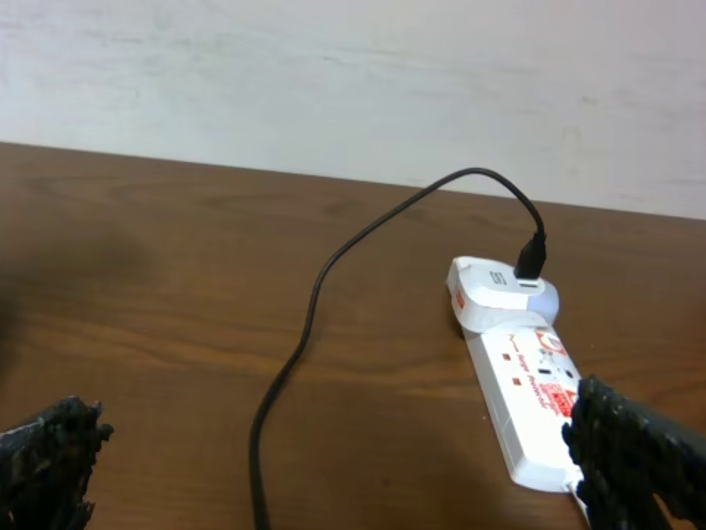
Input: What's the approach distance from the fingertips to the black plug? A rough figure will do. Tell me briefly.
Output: 262mm forward.
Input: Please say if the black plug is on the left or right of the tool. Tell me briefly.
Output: Right, that's it.
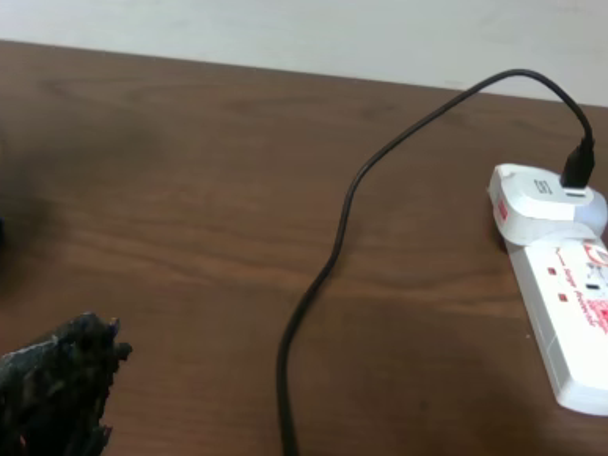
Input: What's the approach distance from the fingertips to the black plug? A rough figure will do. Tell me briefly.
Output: 269mm forward.
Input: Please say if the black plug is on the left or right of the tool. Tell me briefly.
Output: Right, that's it.
